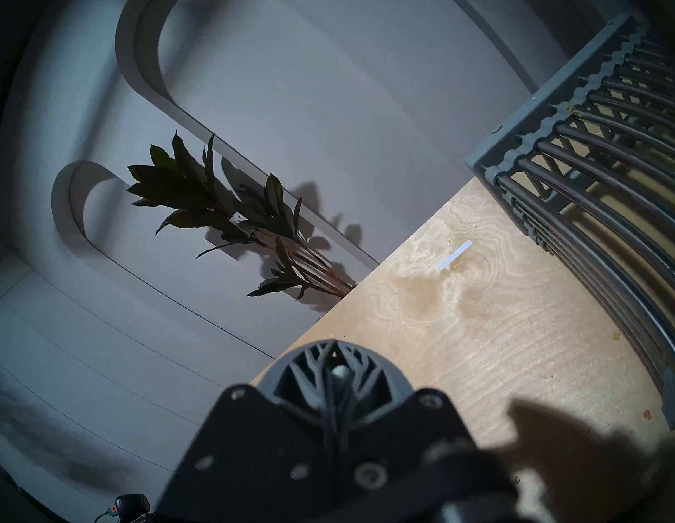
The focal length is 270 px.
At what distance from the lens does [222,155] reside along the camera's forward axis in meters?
1.38

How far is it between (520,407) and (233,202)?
4.889 ft

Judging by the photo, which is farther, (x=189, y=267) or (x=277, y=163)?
(x=189, y=267)

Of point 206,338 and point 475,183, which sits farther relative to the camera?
point 206,338

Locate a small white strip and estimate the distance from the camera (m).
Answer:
(456, 254), 0.288 m

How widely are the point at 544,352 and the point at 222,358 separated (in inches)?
92.55

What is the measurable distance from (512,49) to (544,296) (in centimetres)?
177.9

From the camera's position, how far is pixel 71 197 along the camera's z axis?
1.63 m

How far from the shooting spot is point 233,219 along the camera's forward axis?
1357 mm

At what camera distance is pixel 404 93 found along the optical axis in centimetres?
121.7

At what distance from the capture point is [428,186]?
1632mm

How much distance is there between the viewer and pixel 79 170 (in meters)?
1.54

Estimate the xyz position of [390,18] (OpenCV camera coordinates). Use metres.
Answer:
(0.235, -1.082, 1.055)

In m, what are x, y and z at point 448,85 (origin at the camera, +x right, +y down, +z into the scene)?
(0.523, -0.833, 1.188)

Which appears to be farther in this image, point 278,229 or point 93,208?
point 93,208

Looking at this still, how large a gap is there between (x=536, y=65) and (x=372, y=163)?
1107 millimetres

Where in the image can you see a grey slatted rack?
(601,182)

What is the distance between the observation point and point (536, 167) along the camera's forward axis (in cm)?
14.6

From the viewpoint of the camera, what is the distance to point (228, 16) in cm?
118.7
